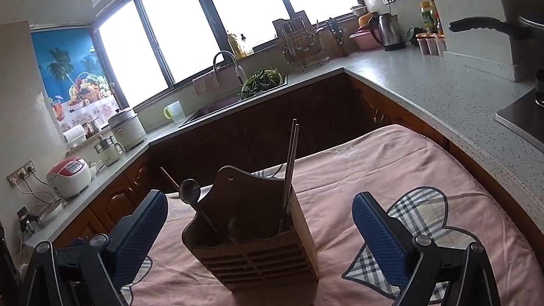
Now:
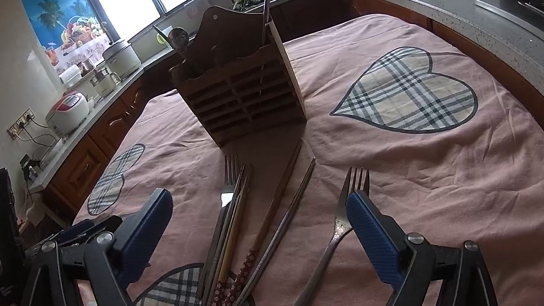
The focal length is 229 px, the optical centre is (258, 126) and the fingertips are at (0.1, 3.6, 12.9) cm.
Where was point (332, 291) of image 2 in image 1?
out of view
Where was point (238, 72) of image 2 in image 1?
[255, 250]
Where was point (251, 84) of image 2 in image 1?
[267, 258]
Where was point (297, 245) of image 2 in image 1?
out of view
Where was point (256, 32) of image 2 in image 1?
[274, 201]
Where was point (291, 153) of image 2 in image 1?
out of view
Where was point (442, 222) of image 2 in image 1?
out of view
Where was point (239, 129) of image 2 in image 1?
[252, 283]
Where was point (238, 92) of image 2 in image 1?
[254, 262]
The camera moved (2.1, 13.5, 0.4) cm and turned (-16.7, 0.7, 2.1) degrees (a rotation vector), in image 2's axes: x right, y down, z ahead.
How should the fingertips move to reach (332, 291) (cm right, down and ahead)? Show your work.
In image 1: out of view, so can't triangulate
Depth by eye ~ 12.8 cm
Right of the camera ~ 5.4 cm
Down from the camera ~ 12.0 cm
Offset = (right, down, depth) - fingertips = (5.4, 12.0, 12.8) - (0.1, 3.6, 12.9) = (5.3, 8.4, -0.1) cm
Between the fingers? no
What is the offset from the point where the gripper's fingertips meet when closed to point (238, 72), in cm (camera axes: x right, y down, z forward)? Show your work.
In image 1: (255, 250)
Lens distortion: too large to triangulate
Depth by eye ~ 26.8 cm
Right of the camera ~ -2.4 cm
Down from the camera ~ -6.5 cm
Offset = (right, down, depth) - fingertips = (-2.4, -6.5, 26.8) - (0.1, 3.6, 12.9) = (-2.5, -10.1, 13.9) cm
Between the fingers? no
